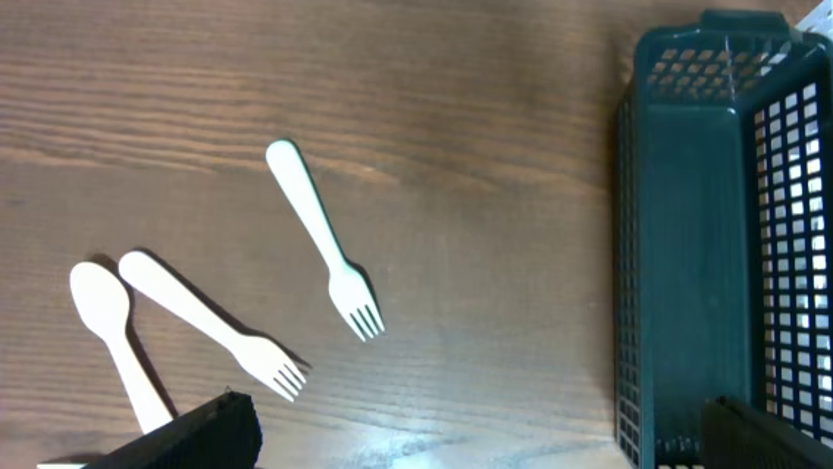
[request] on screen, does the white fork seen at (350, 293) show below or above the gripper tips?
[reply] In the shot, the white fork seen at (350, 293) is above the gripper tips.
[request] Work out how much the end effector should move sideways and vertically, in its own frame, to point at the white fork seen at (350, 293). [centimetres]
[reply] The gripper should go 8.8cm to the left and 10.6cm down.
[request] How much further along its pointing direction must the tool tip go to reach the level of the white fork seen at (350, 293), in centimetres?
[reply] 22.3cm from the fingertips.
